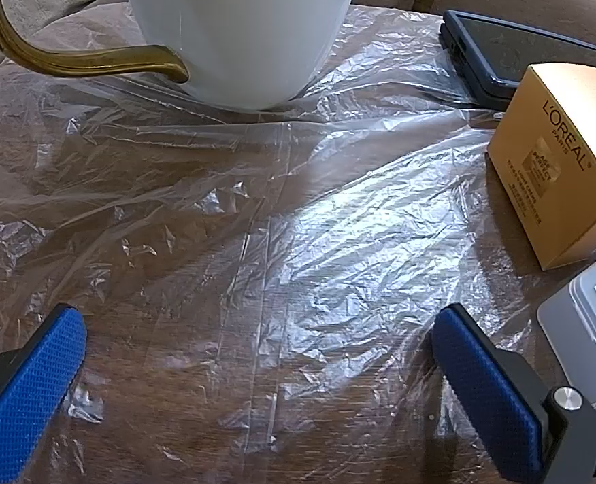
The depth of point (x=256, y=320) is 12 cm.
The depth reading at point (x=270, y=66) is 13 cm.
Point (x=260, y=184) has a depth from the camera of 14 cm.
